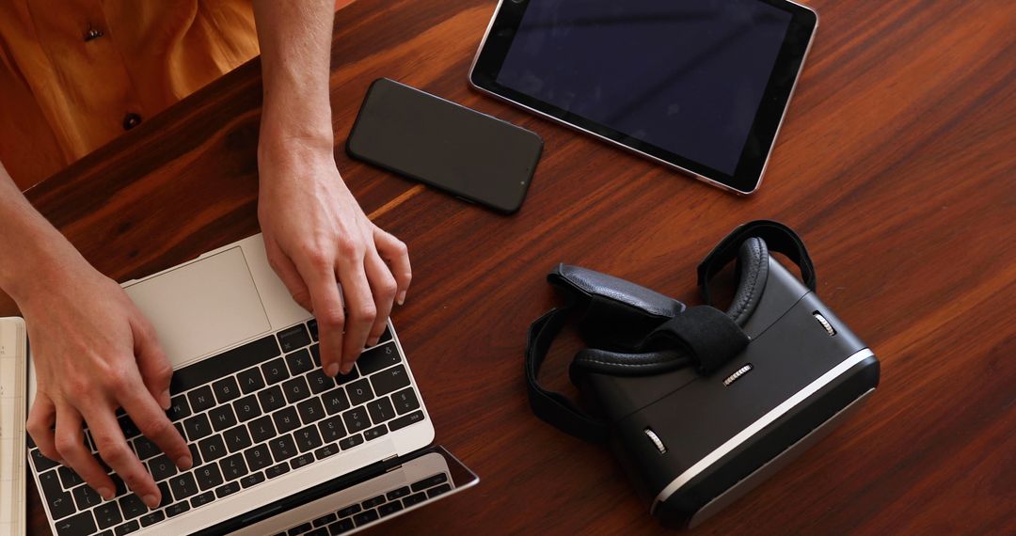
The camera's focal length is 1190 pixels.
Query: Does the vr headset at (706, 372) measure less than 100 mm from side to side? Return a boolean.
Result: False
Query: Does the black smartphone at (445, 145) measure less than 51 mm from side to side? Return a boolean.
Result: False
Query: how long the keyboard key at (225, 364) in real life
Result: 85 mm.
Query: Depth to the vr headset at (706, 372), please.
Result: 858 mm.
Query: Longest side of the vr headset at (706, 372) — how long?
Result: 246 mm.
